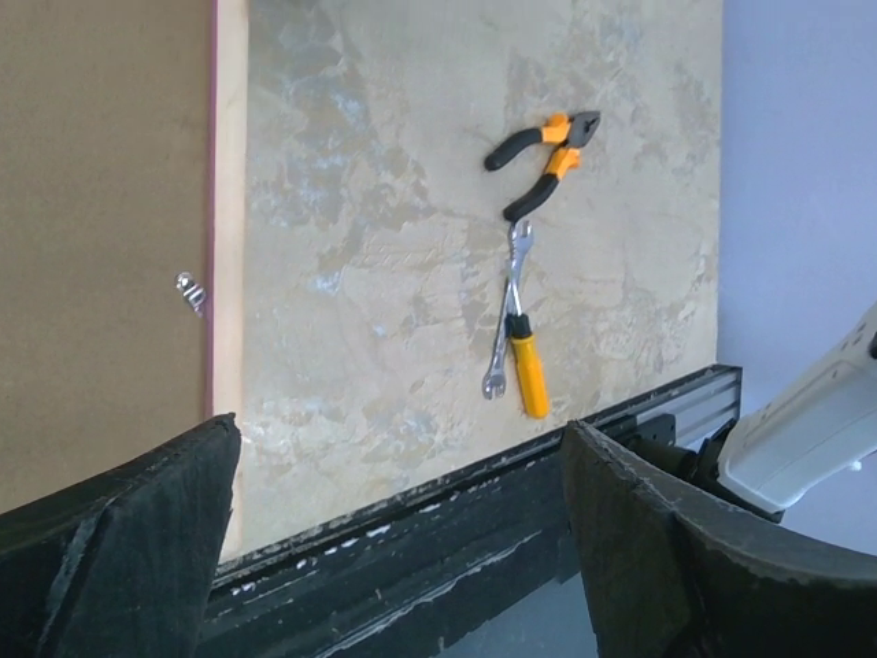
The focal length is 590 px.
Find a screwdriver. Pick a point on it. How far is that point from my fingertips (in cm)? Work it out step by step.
Where the fingertips would meet: at (400, 431), depth ≈ 14.8 cm
Screwdriver: at (530, 370), depth ≈ 45.0 cm
Forward = object depth - fingertip depth = 45.0 - 14.8 = 30.2 cm
Right of the fingertips ≈ 8.3 cm
Down from the fingertips ≈ 0.4 cm
Total distance = √(forward² + right² + down²) = √(30.2² + 8.3² + 0.4²) = 31.3 cm
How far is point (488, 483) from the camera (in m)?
0.452
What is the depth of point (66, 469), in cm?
25.2
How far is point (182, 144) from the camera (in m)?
0.273
